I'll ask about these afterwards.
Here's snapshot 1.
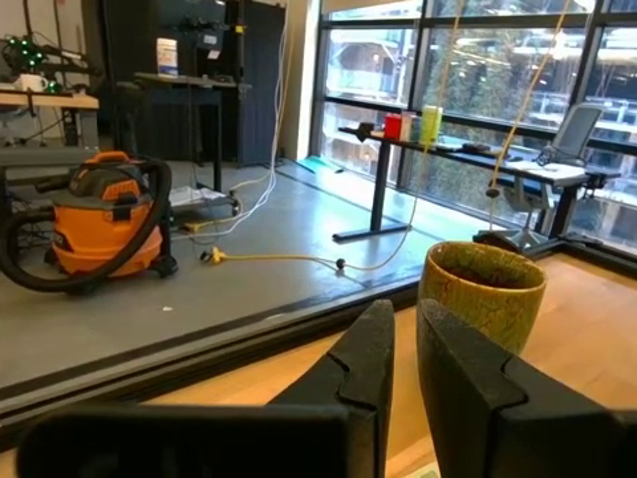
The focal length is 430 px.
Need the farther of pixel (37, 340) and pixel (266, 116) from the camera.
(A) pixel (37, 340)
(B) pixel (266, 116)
(B)
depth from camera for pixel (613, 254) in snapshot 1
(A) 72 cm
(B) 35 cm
(A)
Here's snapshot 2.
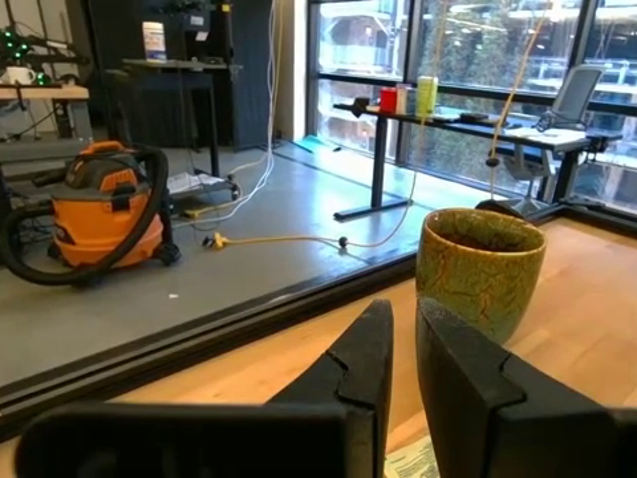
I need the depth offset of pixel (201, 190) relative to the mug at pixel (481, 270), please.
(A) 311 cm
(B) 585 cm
(A)
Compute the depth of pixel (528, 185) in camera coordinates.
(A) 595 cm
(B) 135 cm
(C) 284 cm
(C)
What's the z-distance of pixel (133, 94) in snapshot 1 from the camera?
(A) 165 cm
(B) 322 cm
(B)
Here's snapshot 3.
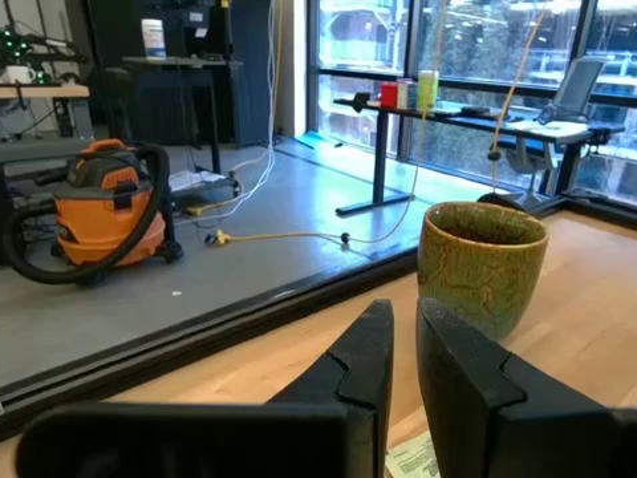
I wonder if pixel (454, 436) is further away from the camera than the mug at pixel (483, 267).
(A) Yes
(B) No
(B)
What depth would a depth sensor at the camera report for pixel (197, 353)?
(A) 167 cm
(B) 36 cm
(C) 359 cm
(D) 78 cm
(B)
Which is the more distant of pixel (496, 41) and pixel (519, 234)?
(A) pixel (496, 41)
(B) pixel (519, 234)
(A)
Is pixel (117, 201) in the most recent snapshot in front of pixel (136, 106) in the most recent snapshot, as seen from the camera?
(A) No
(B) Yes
(B)
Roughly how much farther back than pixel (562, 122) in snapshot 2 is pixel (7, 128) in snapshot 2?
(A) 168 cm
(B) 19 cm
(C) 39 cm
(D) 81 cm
(D)
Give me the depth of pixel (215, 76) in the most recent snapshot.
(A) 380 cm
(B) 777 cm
(A)
